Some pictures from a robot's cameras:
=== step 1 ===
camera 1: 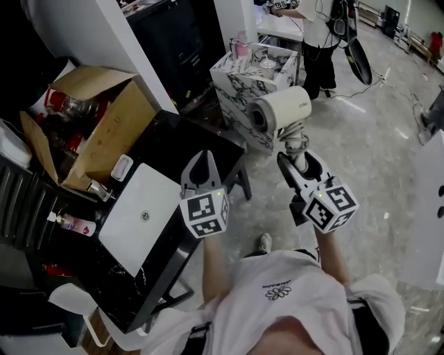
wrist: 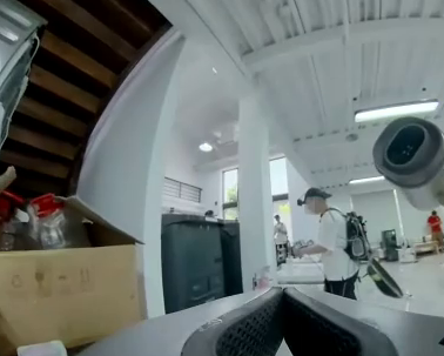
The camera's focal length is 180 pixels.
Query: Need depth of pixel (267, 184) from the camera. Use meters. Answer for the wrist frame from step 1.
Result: 1.57 m
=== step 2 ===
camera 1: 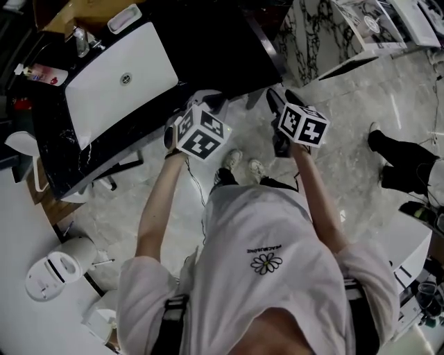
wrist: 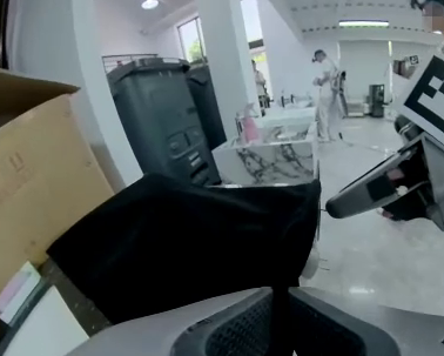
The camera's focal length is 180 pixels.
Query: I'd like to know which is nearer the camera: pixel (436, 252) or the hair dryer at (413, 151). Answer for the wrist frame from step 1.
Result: the hair dryer at (413, 151)
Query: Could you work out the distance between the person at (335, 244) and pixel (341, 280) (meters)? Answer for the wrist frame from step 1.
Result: 0.32 m
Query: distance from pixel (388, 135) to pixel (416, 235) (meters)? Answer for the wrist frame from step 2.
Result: 2.82 m
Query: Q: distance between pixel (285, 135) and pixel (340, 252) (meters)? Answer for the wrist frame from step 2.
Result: 0.86 m
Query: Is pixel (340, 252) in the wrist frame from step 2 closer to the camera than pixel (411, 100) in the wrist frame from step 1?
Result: yes
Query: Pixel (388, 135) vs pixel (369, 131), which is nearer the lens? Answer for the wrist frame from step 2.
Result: pixel (388, 135)
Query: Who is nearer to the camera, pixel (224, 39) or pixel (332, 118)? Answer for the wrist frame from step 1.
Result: pixel (224, 39)
